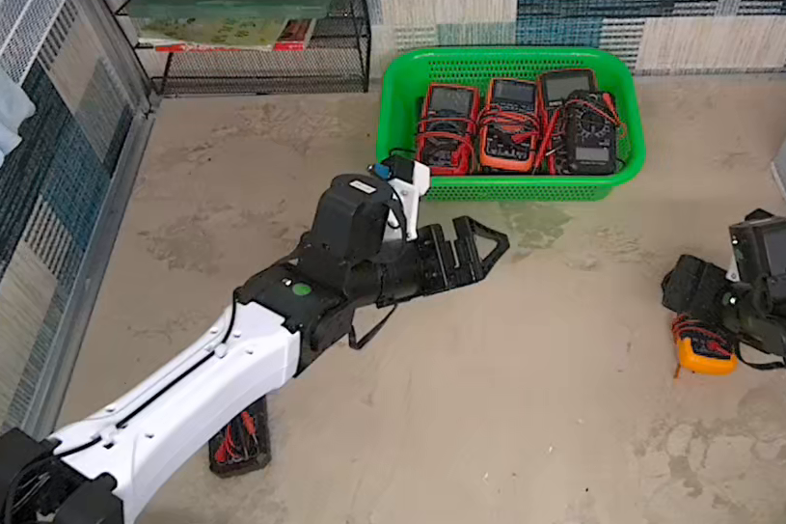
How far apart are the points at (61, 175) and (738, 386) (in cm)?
95.4
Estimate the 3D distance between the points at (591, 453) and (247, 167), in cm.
65.8
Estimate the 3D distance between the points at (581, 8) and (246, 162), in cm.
58.1
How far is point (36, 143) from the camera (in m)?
0.976
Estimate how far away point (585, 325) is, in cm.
95.1
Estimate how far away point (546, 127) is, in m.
1.058
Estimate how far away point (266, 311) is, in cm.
57.9
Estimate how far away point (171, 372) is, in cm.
50.9
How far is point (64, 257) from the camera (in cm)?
103.5
